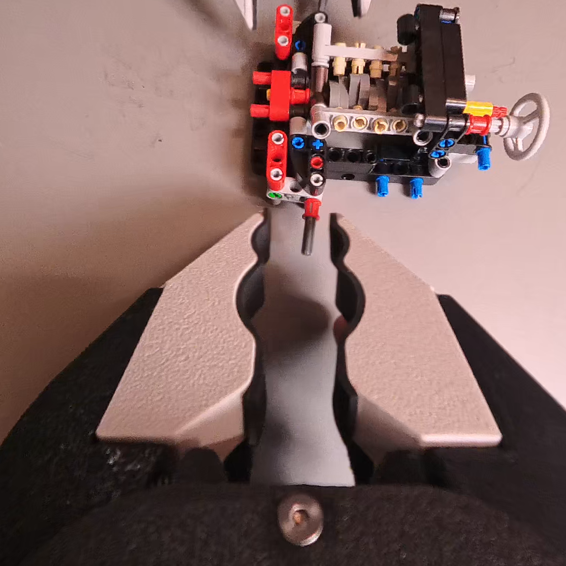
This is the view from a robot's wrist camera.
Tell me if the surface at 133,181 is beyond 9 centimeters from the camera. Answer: yes
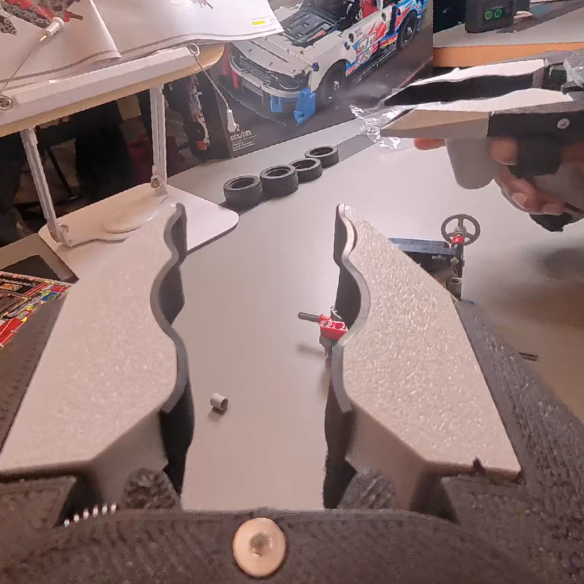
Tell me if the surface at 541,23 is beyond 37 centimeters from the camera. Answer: yes
